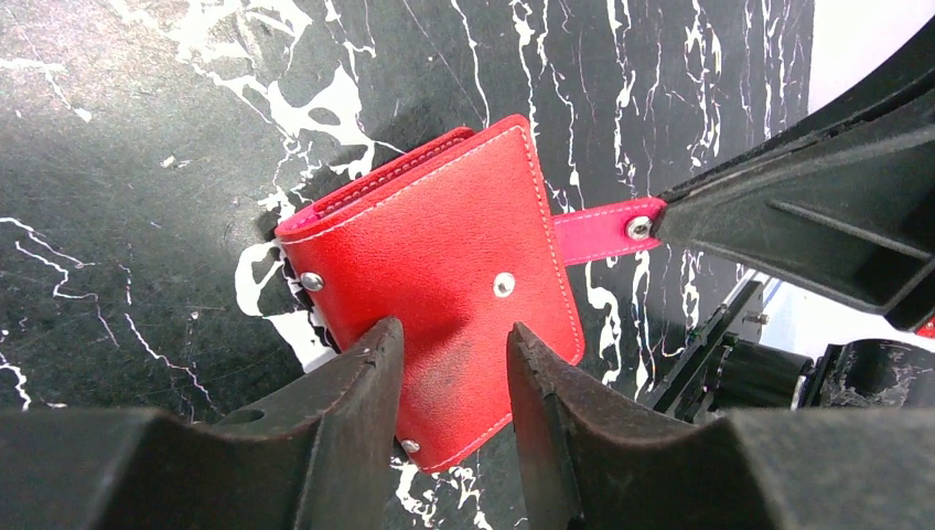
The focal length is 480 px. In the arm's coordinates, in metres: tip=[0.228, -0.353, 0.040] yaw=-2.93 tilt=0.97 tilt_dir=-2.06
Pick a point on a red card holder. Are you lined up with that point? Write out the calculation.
Red card holder: pixel (427, 245)
Spot straight below the gripper: (442, 323)
Gap right in the picture ≈ -0.007 m
Gap up in the picture ≈ 0.026 m
Picture right, in the arm's axes = (cos(yaw), sin(yaw)) = (cos(-2.93), sin(-2.93)) = (-0.978, -0.210)
Picture up, in the arm's axes = (-sin(yaw), cos(yaw)) = (0.210, -0.978)
Move = gap right × picture right + gap up × picture up = -0.007 × (-0.978, -0.210) + 0.026 × (0.210, -0.978) = (0.012, -0.024) m
New position = tip + move = (0.228, -0.353) + (0.012, -0.024) = (0.240, -0.377) m
Distance to move = √(0.012² + (-0.024)²) = 0.027 m
Lined up (within 0.02 m)? 0.027 ≥ 0.02, so no
